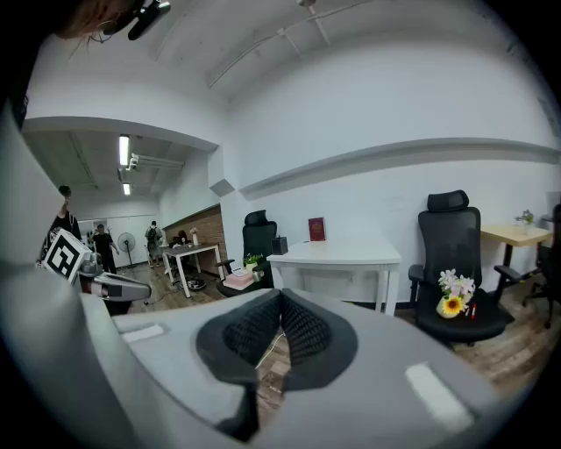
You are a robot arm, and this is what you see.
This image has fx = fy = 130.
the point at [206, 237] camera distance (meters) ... 2.57
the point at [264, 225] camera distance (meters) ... 1.49
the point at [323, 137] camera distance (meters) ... 1.04
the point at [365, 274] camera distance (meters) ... 1.08
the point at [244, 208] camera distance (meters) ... 1.73
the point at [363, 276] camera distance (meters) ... 1.09
